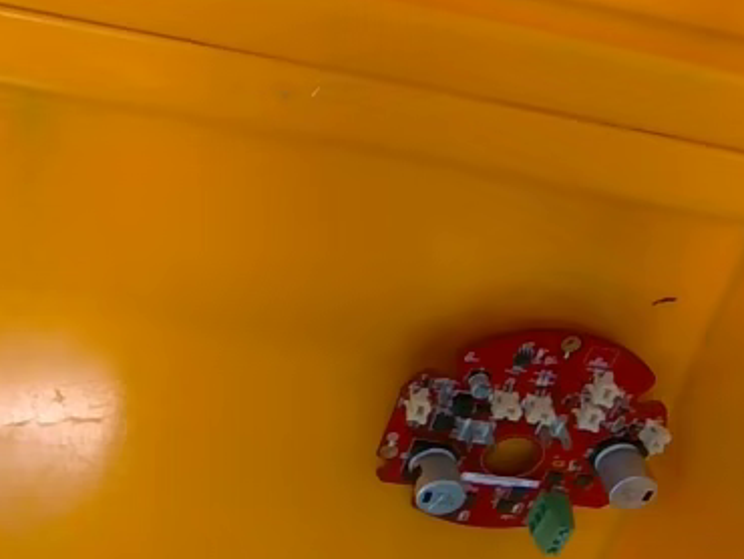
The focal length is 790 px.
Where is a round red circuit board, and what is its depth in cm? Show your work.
Position in the image: (560, 401)
Opposite edges: (383, 459), (640, 400)
Apparent span = sqrt((640 - 383)^2 + (459 - 400)^2) = 264 px
Physical span ≈ 8.5 cm
Distance = focal length * physical span / apparent span = 790 * 8.5 / 264 = 25.4 cm
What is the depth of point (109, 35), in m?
0.154
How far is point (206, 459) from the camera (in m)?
0.272
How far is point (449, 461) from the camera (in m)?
0.258
